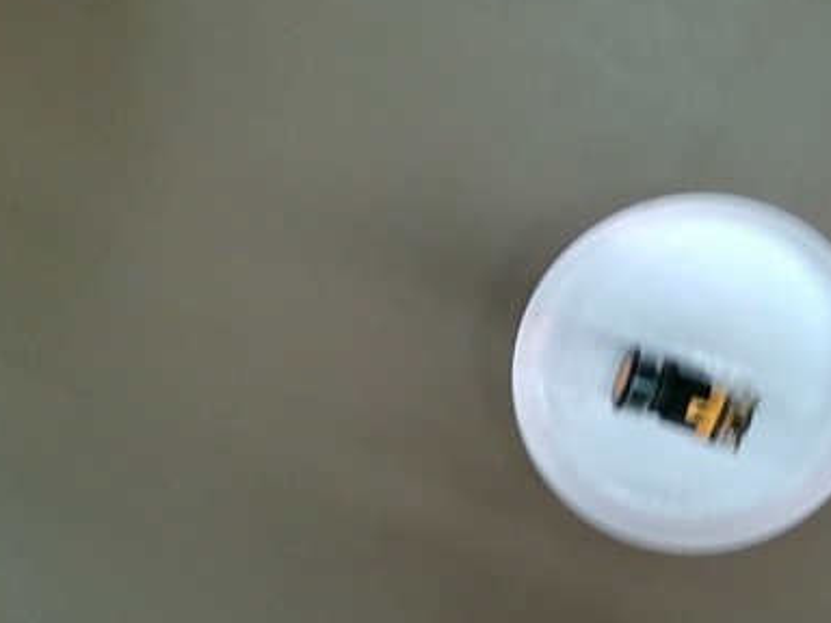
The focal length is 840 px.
<question>The switch remains still. In the picture, must the plate @ (700, 252) travel down or up to get to it?</question>
<answer>down</answer>
<question>Given a 1cm finger opening, is the switch narrow enough?</question>
<answer>nope</answer>
<question>Say right or left: which way should the switch move to be centred horizontally in this photo?</question>
<answer>left</answer>
<question>Keeping the camera still, which direction would the plate @ (700, 252) have to move to be centred left-to-right in the image? Answer left or right.</question>
<answer>left</answer>
